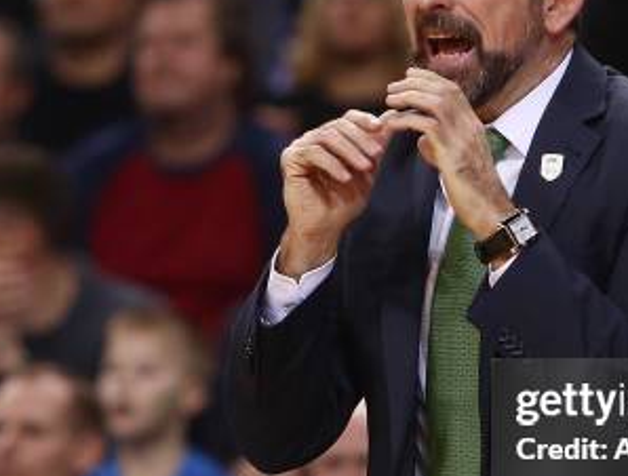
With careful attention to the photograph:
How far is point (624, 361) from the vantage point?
573 cm

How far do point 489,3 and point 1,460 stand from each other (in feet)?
20.3

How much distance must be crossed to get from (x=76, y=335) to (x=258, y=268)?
97 centimetres

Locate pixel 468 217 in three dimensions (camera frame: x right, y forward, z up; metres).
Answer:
(0.17, 5.73, 0.02)

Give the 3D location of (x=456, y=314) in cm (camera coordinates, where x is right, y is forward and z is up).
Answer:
(17, 612, -9)

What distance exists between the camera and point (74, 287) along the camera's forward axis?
1398 cm

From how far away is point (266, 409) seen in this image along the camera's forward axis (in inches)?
243

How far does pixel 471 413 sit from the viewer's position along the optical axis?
6.05 metres

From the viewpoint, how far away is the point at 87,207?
49.9 ft

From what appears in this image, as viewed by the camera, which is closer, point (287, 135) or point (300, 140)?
point (300, 140)

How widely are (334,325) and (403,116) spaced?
1.90ft

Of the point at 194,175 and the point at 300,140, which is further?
the point at 194,175

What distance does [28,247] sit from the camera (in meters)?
13.8

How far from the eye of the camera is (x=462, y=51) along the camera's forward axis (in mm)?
6085

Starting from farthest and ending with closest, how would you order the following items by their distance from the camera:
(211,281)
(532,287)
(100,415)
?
(211,281), (100,415), (532,287)

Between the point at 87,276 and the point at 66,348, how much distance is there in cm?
27

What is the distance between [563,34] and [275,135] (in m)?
8.70

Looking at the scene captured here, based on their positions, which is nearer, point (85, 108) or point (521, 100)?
point (521, 100)

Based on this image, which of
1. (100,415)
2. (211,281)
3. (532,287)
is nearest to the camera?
(532,287)

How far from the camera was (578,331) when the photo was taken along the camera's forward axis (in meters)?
5.69

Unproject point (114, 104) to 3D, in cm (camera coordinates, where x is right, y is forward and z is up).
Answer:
(-63, 1635, 43)

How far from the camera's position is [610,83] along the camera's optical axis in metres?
6.36

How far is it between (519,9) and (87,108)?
10.3m
